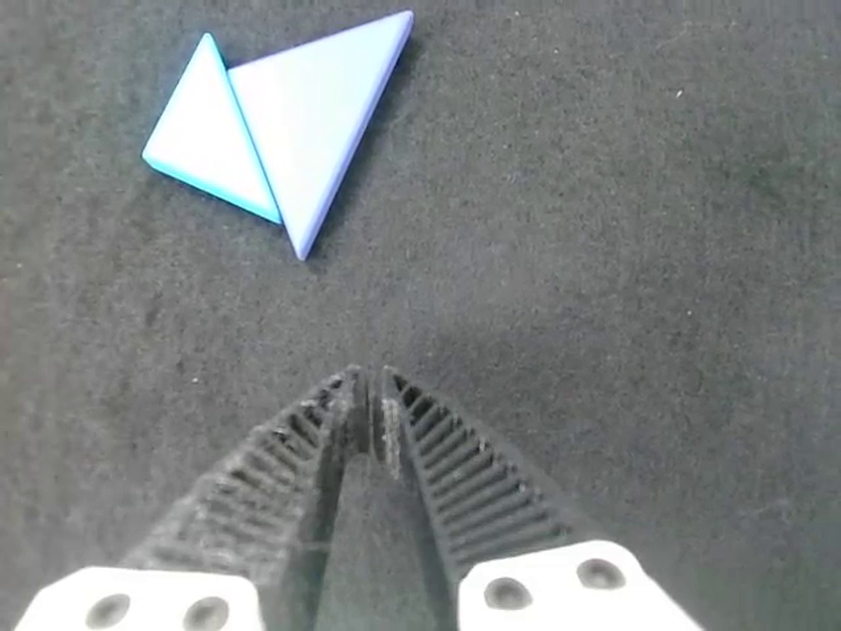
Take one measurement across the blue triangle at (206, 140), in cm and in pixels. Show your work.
Actual span ≈ 2.5 cm
Endpoints: (147, 163), (246, 126)
Span in the image = √((246 − 147)² + (163 − 126)²) = 106 px
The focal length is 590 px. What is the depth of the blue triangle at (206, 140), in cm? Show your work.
Distance from the camera = focal length × actual span ÷ span in the image = 590 × 2.5 ÷ 106 = 13.9 cm
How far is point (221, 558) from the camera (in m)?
0.080
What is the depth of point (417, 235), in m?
0.154
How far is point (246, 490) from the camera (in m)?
0.093
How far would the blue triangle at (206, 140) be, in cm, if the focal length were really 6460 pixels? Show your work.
Distance from the camera = focal length × actual span ÷ span in the image = 6460 × 2.5 ÷ 106 = 152.4 cm
